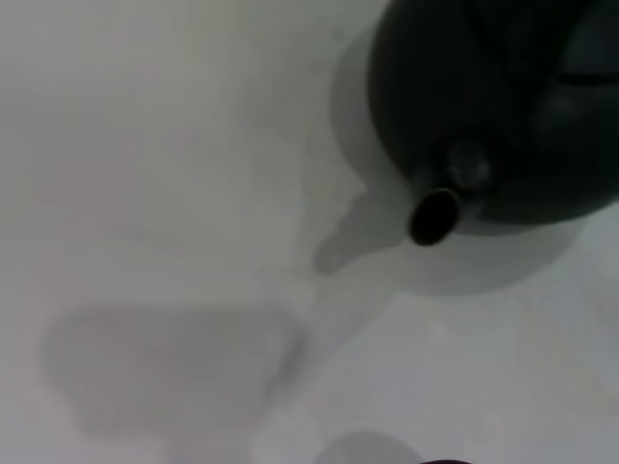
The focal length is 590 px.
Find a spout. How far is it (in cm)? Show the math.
Pixel: (432, 216)
Edge pixels: (412, 240), (454, 198)
Apparent span = √((454 - 412)² + (240 - 198)²) = 59 px
Physical span ≈ 1.8 cm
Distance from the camera = focal length × physical span / apparent span = 590 × 1.8 / 59 = 18.0 cm
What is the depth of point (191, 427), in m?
0.22
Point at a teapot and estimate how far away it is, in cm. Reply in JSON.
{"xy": [464, 87], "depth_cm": 19.0}
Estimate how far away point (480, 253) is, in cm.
25.1
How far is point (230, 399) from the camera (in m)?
0.23
